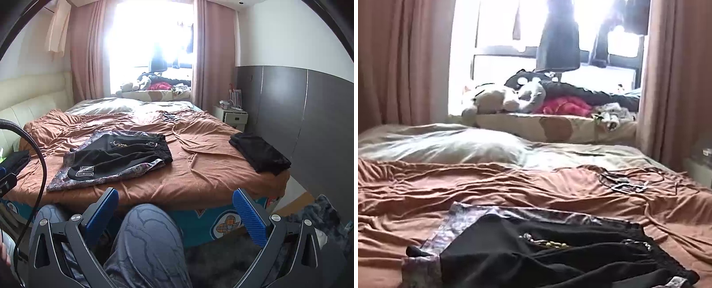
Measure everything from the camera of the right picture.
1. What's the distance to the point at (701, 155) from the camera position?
~6.5ft
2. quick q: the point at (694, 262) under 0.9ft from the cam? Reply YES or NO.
NO
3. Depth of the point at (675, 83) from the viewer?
~6.4ft
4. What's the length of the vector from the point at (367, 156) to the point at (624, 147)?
~4.7ft
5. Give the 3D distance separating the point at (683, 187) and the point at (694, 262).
~1.8ft
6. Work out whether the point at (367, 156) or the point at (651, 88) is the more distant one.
the point at (651, 88)
